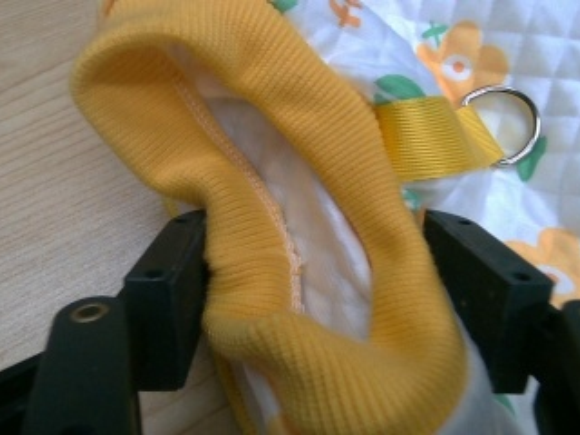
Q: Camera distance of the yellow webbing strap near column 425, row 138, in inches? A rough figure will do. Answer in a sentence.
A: The picture puts the yellow webbing strap near column 425, row 138 at a depth of 4 in.
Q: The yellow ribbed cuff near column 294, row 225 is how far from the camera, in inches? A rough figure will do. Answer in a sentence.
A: The depth of the yellow ribbed cuff near column 294, row 225 is 3 in.
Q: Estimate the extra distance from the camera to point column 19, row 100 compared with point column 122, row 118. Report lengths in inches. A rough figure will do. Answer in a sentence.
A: The difference in camera distance, point column 19, row 100 minus point column 122, row 118, is 2 in.
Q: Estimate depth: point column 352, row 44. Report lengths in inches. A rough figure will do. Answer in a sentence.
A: Point column 352, row 44 sits 4 in from the camera.
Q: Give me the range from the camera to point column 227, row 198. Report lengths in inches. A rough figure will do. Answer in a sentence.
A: Looking through the camera, point column 227, row 198 is about 3 in away.
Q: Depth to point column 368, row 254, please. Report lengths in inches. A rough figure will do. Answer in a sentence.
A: In this image, the depth of point column 368, row 254 is roughly 3 in.
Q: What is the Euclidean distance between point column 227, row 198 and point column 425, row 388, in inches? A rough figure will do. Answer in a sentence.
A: The 3D distance between point column 227, row 198 and point column 425, row 388 comes to 2 in.
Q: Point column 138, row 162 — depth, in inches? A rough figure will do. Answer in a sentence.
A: Point column 138, row 162 has a depth from the camera of 3 in.
